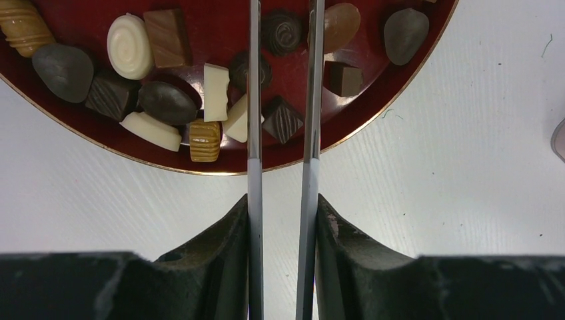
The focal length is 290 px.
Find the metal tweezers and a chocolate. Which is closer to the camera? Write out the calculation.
Metal tweezers: at (310, 170), depth ≈ 11.2 cm
Chocolate: at (165, 27), depth ≈ 17.1 cm
Comparison: 11.2 < 17.1
Closer to the camera: metal tweezers
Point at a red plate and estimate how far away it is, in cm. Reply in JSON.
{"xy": [79, 20], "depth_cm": 17.8}
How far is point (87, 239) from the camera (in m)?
0.244
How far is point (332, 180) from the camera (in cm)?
25.0
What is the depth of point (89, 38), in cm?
18.2
